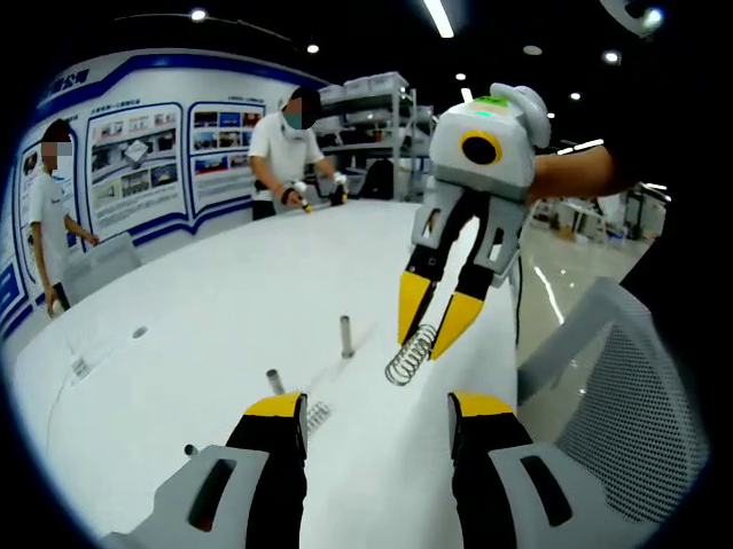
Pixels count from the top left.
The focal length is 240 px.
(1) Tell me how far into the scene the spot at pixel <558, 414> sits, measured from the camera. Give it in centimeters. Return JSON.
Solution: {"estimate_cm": 78.0}
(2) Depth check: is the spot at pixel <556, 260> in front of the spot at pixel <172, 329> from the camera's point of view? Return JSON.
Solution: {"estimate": false}
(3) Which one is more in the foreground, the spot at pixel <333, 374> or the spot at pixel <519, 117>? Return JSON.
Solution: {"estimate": "spot at pixel <519, 117>"}
